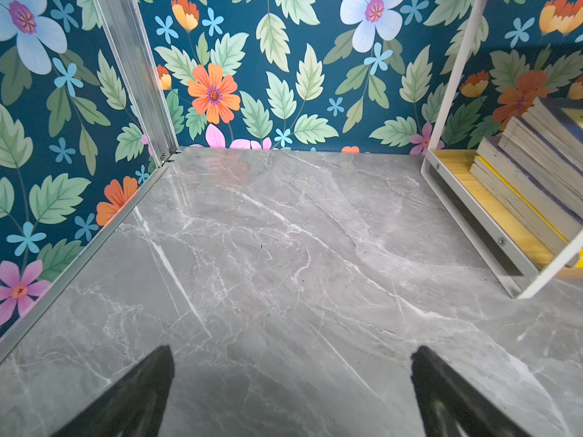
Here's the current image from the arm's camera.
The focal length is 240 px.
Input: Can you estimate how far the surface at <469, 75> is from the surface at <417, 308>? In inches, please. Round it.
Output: A string stretched from the surface at <417, 308> to the surface at <469, 75> would measure 14 in.
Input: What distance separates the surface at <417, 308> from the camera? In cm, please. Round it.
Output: The surface at <417, 308> is at a depth of 21 cm.
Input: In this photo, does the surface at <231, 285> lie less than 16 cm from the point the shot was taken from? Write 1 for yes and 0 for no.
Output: 0
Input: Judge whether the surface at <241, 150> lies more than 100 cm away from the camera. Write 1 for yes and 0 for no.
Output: 0
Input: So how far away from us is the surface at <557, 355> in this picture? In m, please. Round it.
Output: The estimated depth of the surface at <557, 355> from the camera is 0.18 m.
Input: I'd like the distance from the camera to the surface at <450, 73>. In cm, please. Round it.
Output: In camera coordinates, the surface at <450, 73> has a depth of 37 cm.
